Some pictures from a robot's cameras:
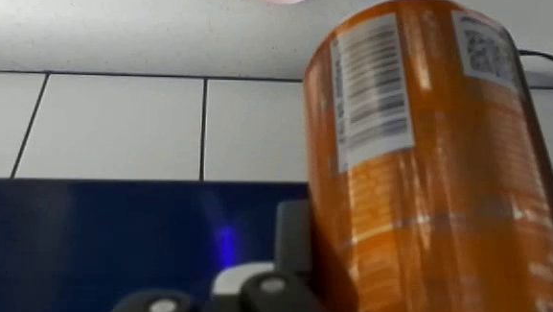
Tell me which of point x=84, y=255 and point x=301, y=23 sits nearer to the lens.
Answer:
Point x=84, y=255.
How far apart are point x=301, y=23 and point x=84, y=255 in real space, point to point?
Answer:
About 68.0 cm.
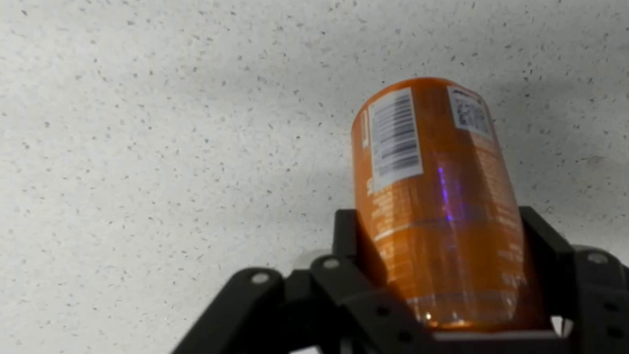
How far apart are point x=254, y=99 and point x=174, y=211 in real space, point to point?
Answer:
About 9.5 cm.
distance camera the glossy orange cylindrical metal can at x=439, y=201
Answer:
About 13.1 cm.
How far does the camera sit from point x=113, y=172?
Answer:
About 28.7 cm.
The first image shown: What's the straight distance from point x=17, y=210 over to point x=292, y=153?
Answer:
About 57.6 cm.
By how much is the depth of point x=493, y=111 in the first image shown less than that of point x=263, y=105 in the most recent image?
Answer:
11.9 cm.
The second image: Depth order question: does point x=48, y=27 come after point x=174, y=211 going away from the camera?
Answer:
Nope.
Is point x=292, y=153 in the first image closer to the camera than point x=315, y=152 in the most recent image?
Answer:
Nope.
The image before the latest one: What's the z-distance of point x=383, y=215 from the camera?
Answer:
About 13.5 cm.
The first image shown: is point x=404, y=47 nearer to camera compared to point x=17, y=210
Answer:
Yep.
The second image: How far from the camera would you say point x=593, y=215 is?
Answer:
About 29.9 cm.
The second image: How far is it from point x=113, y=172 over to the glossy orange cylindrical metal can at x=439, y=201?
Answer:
About 22.2 cm.
